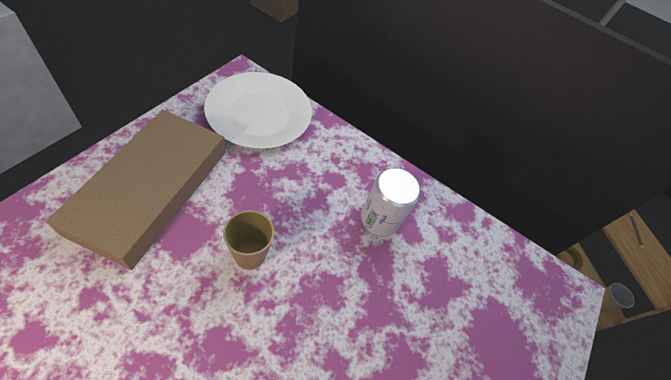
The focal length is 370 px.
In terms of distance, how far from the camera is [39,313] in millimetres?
492

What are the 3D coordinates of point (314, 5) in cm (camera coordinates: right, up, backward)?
(-5.2, 45.9, -90.8)

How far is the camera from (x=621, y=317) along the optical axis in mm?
1368

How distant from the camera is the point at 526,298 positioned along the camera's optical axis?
0.628 metres

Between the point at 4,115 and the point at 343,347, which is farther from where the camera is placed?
the point at 4,115

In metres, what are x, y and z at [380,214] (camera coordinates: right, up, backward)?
(0.072, -0.039, -0.589)

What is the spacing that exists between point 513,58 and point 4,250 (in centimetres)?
91.4

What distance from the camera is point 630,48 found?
601 millimetres

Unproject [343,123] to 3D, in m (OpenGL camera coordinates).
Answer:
(0.018, 0.143, -0.780)

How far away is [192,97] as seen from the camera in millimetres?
746

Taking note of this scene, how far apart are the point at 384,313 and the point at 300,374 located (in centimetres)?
15.5

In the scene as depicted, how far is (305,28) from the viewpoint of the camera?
0.972 metres

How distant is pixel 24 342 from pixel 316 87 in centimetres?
87.2

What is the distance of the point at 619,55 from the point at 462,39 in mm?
268

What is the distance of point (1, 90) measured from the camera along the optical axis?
137.4cm

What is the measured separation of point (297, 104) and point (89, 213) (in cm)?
42.3

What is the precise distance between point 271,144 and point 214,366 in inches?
15.04

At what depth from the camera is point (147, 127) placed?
2.062ft

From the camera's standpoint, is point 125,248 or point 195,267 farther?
point 195,267

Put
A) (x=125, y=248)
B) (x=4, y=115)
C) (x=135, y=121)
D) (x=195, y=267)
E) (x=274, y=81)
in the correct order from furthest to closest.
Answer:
(x=4, y=115) → (x=274, y=81) → (x=135, y=121) → (x=195, y=267) → (x=125, y=248)

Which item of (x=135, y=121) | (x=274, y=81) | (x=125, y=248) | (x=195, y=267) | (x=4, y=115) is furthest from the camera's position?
(x=4, y=115)

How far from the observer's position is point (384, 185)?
56.9 cm

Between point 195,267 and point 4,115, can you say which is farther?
point 4,115
